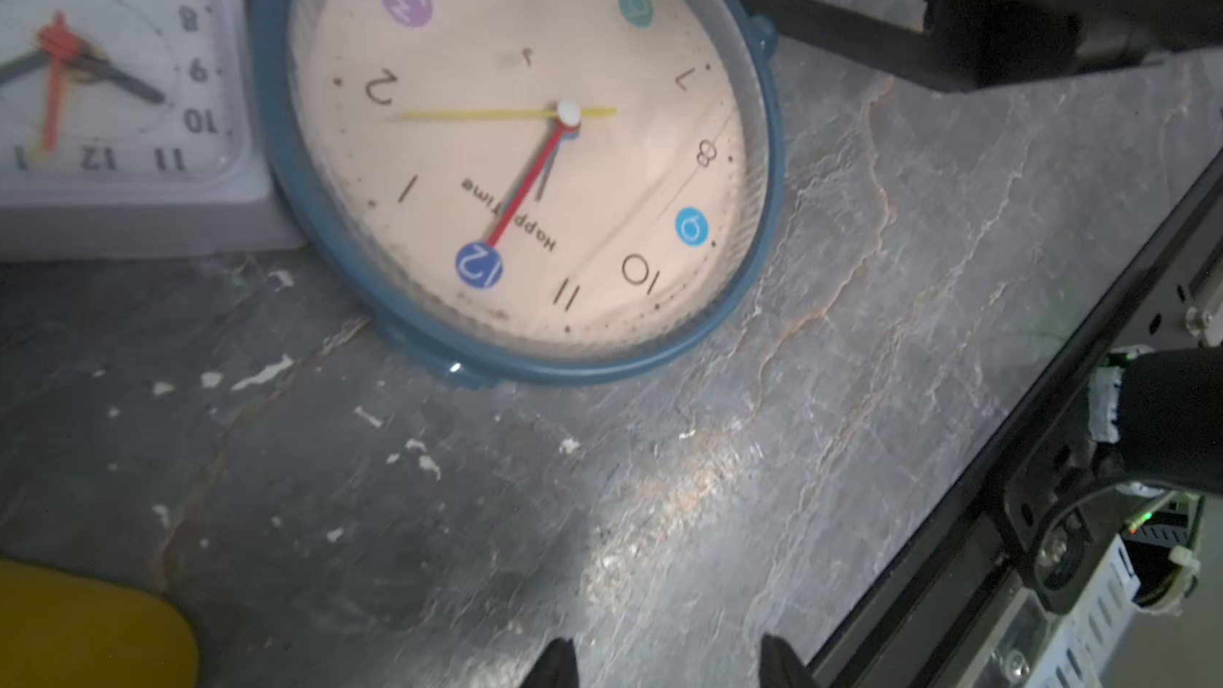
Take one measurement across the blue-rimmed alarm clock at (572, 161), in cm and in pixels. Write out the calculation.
True span ≈ 12.4 cm
Edges: (276, 161), (782, 161)
Span in pixels = 782 - 276 = 506 px
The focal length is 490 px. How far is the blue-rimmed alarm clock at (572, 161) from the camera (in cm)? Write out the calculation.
Distance = focal length * true span / span in pixels = 490 * 12.4 / 506 = 12.0 cm
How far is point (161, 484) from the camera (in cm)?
11.2
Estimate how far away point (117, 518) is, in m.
0.109
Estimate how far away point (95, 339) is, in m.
0.109
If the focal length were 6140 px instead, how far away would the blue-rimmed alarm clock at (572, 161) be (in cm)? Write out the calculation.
Distance = focal length * true span / span in pixels = 6140 * 12.4 / 506 = 150.5 cm
